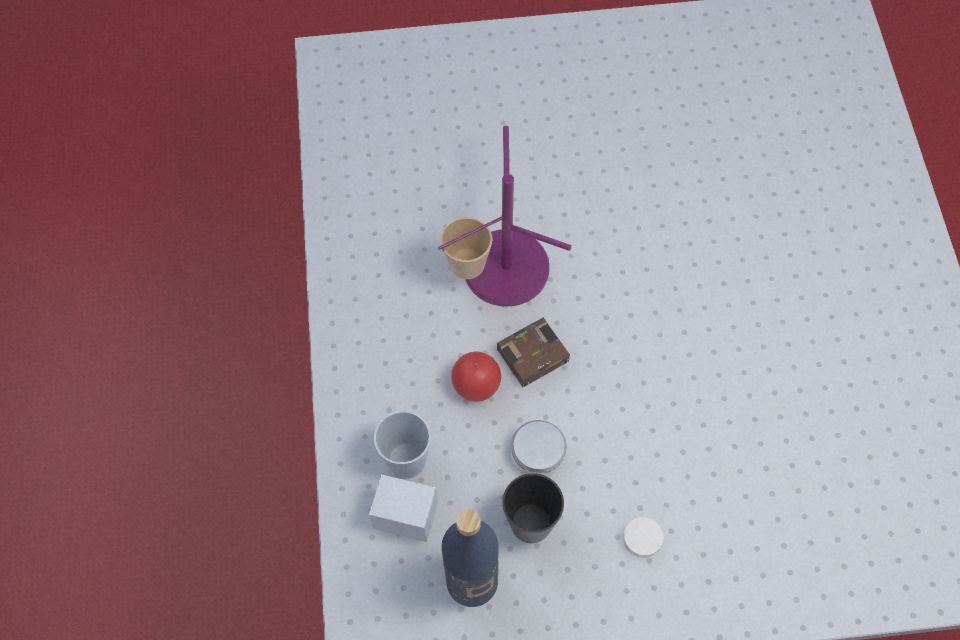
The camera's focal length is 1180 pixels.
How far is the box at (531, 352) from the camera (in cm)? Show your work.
Physical size ~ 9.1 cm
Opposite edges: (508, 366), (557, 338)
Size in the image = sqrt((557 - 508)**2 + (366 - 338)**2) = 56 px
Depth = focal length * physical size / size in the image = 1180 * 9.1 / 56 = 191.8 cm
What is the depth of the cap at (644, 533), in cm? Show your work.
Physical size ~ 5.9 cm
Opposite edges: (634, 555), (651, 520)
Size in the image = sqrt((651 - 634)**2 + (555 - 520)**2) = 39 px
Depth = focal length * physical size / size in the image = 1180 * 5.9 / 39 = 178.5 cm
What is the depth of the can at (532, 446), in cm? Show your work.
Physical size ~ 8.3 cm
Opposite edges: (511, 444), (565, 451)
Size in the image = sqrt((565 - 511)**2 + (451 - 444)**2) = 54 px
Depth = focal length * physical size / size in the image = 1180 * 8.3 / 54 = 181.4 cm
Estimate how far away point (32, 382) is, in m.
2.91
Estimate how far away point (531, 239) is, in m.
1.98
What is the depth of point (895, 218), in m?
2.01
